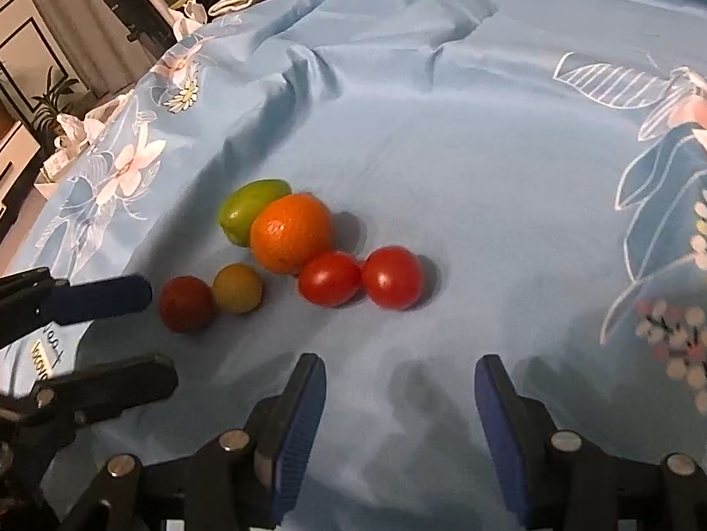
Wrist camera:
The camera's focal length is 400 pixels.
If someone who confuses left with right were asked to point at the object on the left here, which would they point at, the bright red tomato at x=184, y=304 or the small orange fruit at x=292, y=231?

The small orange fruit.

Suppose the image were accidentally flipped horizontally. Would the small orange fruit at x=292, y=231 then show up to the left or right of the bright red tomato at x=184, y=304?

Left.

